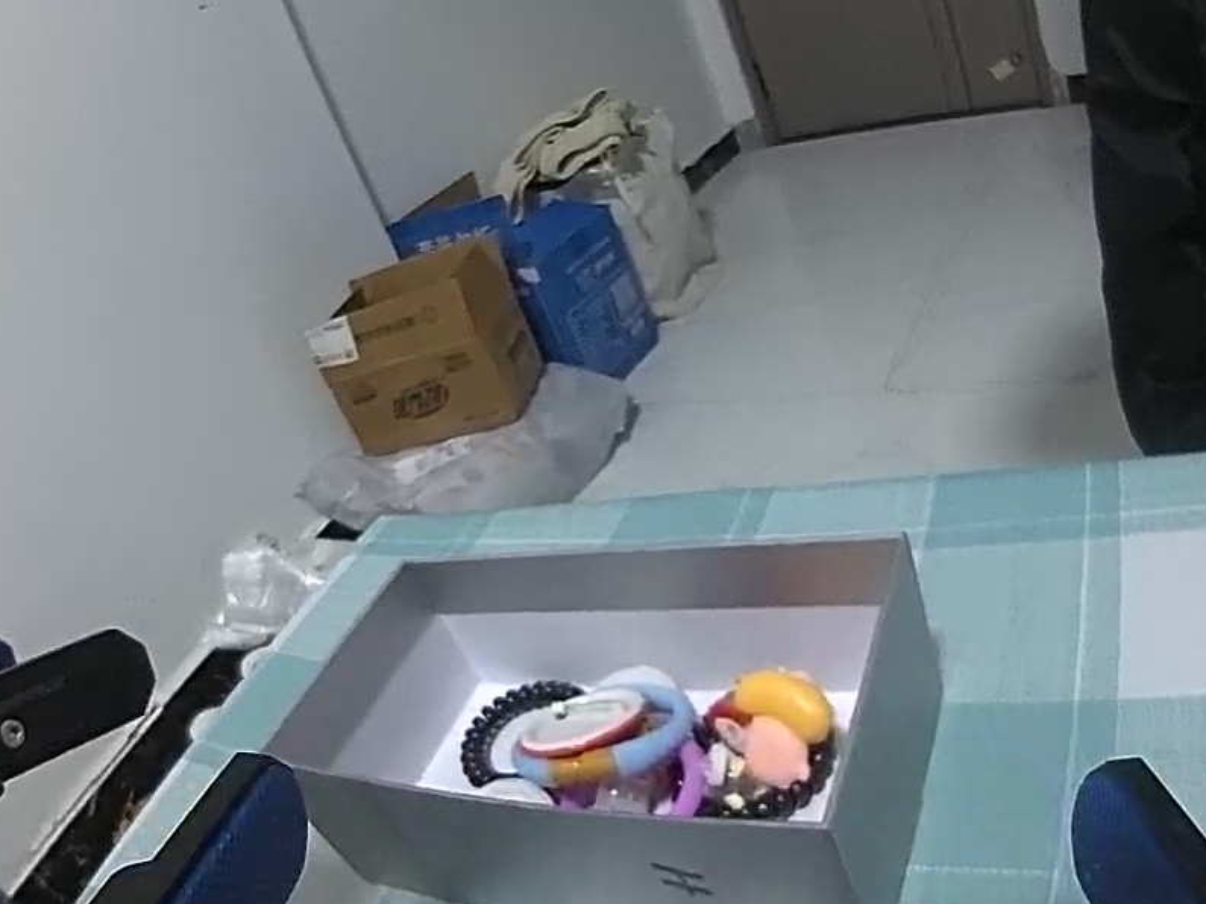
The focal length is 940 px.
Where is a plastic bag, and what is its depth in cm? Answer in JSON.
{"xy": [563, 437], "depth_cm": 126.6}
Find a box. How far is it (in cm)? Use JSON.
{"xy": [445, 636], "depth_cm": 33.5}
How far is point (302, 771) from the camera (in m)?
0.241
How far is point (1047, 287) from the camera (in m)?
1.376
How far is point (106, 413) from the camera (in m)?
1.005
